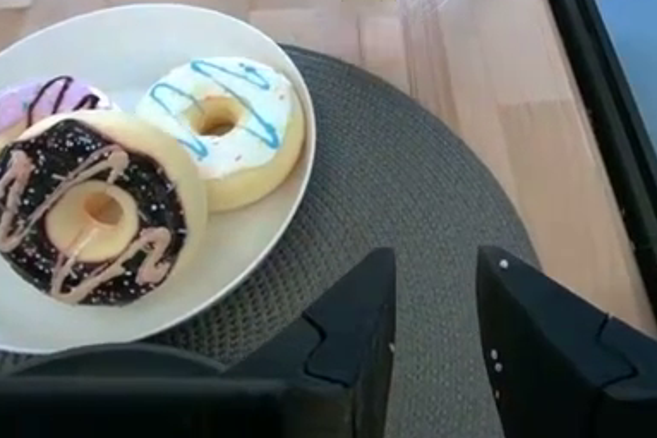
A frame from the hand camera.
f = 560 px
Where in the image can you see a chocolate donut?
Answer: 88,213
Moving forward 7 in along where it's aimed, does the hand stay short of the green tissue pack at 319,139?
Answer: This image doesn't seem to have a green tissue pack in it.
